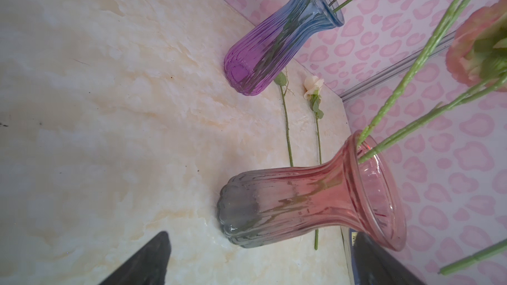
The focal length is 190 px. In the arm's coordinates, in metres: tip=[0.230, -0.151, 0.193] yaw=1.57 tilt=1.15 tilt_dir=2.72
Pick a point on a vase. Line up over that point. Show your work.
Vase: pixel (275, 204)
Spot straight below the gripper: (146, 248)
Gap right in the picture ≈ 0.094 m
Gap up in the picture ≈ 0.041 m
Picture right, in the arm's axes = (cos(yaw), sin(yaw)) = (cos(1.57), sin(1.57)) = (0.001, 1.000)
Picture up, in the arm's axes = (-sin(yaw), cos(yaw)) = (-1.000, 0.001)
Move = gap right × picture right + gap up × picture up = 0.094 × (0.001, 1.000) + 0.041 × (-1.000, 0.001) = (-0.041, 0.094) m
New position = tip + move = (0.230, -0.151) + (-0.041, 0.094) = (0.189, -0.057) m
Distance to move = √((-0.041)² + 0.094²) = 0.103 m
Lined up to begin with (within 0.02 m)? 0.103 ≥ 0.02, so no
